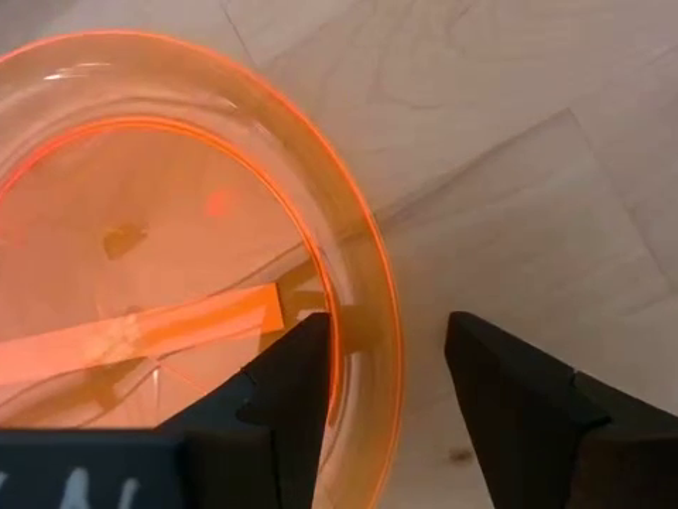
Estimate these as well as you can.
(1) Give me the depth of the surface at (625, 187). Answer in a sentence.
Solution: The surface at (625, 187) sits 100mm from the camera.
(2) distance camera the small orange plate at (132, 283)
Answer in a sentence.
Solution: Looking through the camera, the small orange plate at (132, 283) is about 129mm away.
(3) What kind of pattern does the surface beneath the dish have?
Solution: It has a pale wood-grain pattern with thin lines like the joints between boards.
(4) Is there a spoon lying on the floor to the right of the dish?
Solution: No, there is no spoon there.
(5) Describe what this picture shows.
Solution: A see-through orange round dish with a strip across its middle sits on a pale wood-look surface, with two dark gripper fingers reaching in from the bottom, one of them over the dish's rim.
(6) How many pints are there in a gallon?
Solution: There are eight pints in a gallon.
